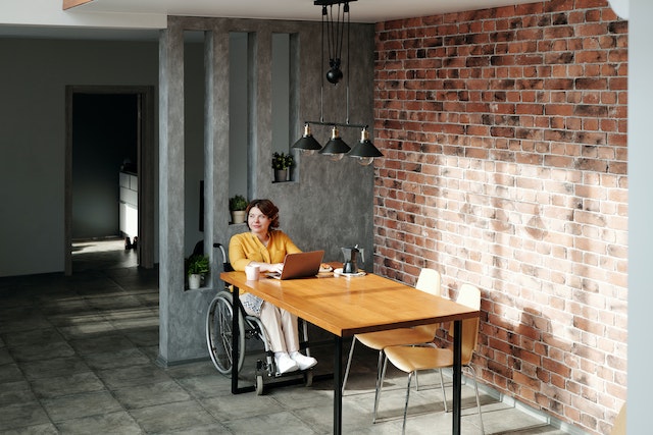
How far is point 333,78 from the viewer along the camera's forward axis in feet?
18.0

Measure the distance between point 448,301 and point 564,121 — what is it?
121 centimetres

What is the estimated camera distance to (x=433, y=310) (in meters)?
4.89

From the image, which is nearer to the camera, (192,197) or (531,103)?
(531,103)

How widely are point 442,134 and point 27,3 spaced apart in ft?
9.52

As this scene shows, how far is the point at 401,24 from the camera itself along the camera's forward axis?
6.50 meters

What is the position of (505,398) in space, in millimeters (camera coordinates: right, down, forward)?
(1133, 1149, 5652)

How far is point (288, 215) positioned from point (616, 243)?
273 centimetres

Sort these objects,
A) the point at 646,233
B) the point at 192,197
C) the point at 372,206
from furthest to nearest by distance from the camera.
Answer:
1. the point at 192,197
2. the point at 372,206
3. the point at 646,233

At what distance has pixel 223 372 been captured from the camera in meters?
6.18

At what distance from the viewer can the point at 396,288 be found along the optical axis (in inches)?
217

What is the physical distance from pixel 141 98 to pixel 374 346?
5818 mm

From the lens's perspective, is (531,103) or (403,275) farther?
(403,275)

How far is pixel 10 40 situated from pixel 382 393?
19.6 feet

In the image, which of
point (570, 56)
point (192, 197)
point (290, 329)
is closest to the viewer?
point (570, 56)

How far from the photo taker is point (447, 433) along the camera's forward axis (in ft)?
16.9

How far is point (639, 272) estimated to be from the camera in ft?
3.30

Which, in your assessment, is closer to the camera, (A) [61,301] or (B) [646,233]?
(B) [646,233]

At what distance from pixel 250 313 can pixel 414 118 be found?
1.85m

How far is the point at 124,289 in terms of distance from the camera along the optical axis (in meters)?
8.98

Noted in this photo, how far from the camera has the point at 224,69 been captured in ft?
20.8

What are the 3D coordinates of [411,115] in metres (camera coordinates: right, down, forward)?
(0.62, -0.74, 6.46)

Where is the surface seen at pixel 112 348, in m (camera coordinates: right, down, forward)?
(-1.64, 1.01, 6.85)
